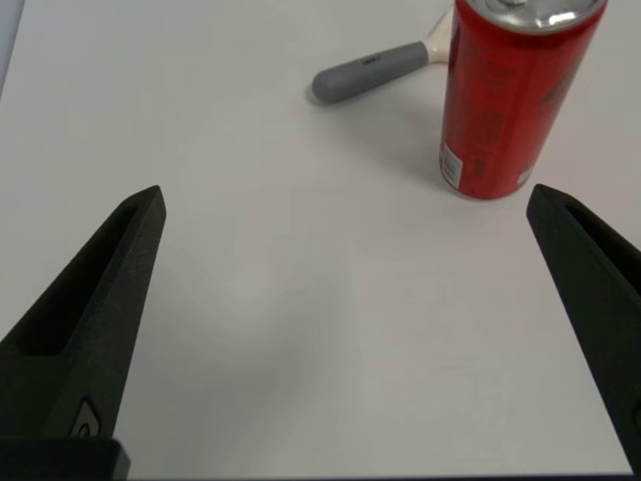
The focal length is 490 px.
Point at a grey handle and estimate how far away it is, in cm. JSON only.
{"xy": [354, 78], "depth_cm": 33.5}
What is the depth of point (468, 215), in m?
0.30
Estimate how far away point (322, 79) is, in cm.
33.7
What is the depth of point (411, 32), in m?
0.37
